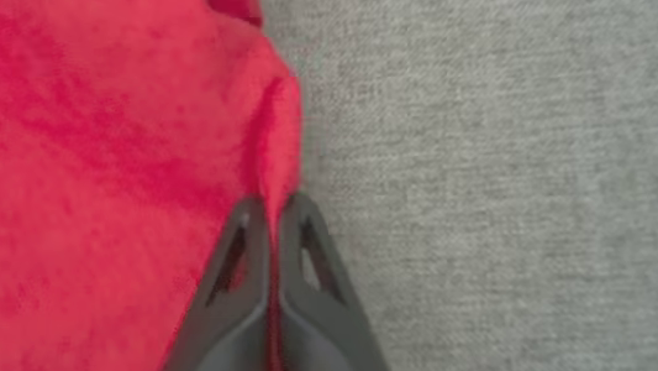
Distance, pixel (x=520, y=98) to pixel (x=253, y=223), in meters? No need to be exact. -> about 0.06 meters
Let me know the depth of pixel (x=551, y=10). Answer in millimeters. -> about 122 millimeters
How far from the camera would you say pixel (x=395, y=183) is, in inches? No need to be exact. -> about 5 inches
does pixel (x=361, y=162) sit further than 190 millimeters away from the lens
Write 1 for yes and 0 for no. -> 0
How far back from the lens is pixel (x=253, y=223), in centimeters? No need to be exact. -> about 9 centimeters
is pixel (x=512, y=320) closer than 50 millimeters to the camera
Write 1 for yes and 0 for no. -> 0
